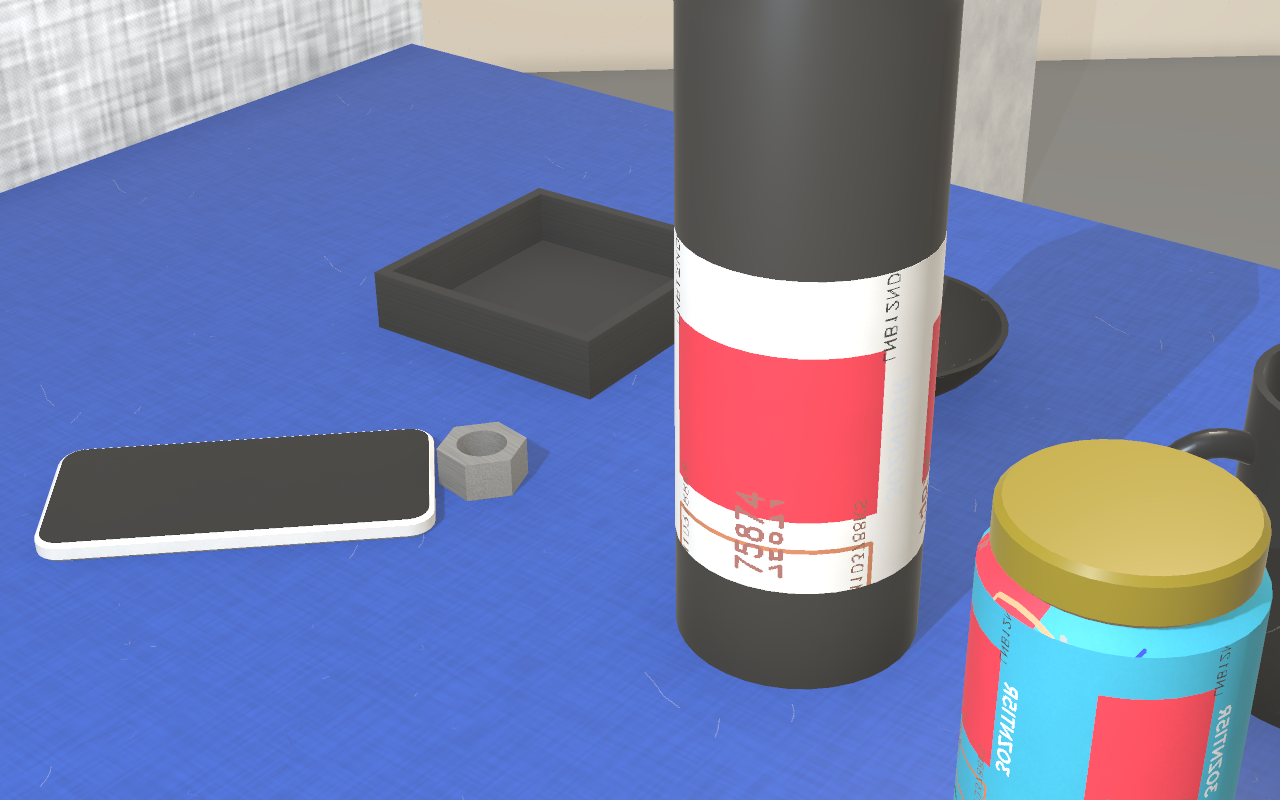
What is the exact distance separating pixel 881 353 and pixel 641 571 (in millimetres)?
164

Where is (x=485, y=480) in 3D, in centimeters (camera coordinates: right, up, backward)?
(-6.2, -3.2, -73.7)

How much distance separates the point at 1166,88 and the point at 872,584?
3.004 metres

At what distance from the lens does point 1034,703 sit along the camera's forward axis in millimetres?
452

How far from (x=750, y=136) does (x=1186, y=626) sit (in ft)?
0.636

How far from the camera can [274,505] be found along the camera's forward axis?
72.4 centimetres

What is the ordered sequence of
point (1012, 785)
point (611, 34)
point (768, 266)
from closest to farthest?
1. point (1012, 785)
2. point (768, 266)
3. point (611, 34)

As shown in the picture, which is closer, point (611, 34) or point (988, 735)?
point (988, 735)

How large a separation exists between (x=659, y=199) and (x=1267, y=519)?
1.954 feet

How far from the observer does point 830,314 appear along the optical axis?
1.842 ft

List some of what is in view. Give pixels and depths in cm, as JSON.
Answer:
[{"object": "nut", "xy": [482, 461], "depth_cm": 73.4}, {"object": "phone", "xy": [239, 494], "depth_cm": 73.2}]

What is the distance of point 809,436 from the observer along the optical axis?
58.2cm

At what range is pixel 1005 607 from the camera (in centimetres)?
45.0

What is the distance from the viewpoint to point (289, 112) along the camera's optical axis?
1139 millimetres

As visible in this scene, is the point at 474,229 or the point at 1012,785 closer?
the point at 1012,785

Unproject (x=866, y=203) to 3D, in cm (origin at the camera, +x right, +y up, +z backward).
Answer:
(6.7, 5.9, -54.6)

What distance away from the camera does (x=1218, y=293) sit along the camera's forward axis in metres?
0.898

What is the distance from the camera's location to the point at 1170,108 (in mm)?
3316
